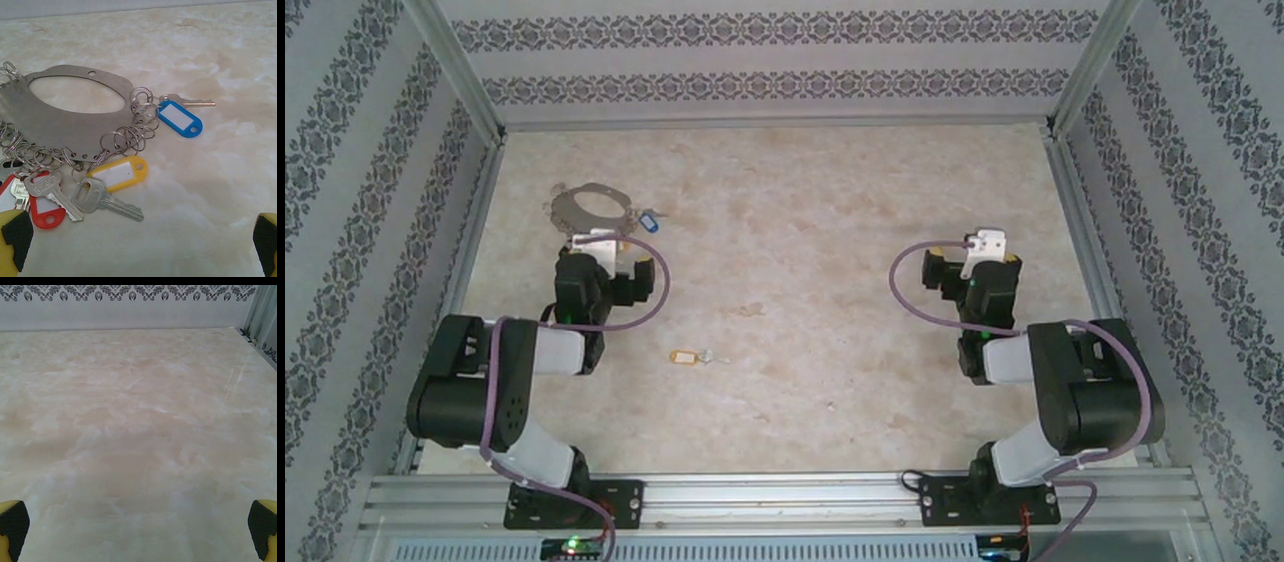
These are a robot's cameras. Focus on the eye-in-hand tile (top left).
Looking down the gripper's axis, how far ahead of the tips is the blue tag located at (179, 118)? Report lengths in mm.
Around 125 millimetres forward.

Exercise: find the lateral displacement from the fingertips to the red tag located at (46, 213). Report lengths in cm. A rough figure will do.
Roughly 7 centimetres to the left for the red tag located at (46, 213).

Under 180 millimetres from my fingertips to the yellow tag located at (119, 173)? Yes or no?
yes

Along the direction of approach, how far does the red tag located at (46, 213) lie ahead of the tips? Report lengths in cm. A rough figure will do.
5 centimetres forward.

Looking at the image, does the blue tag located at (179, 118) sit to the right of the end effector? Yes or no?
yes

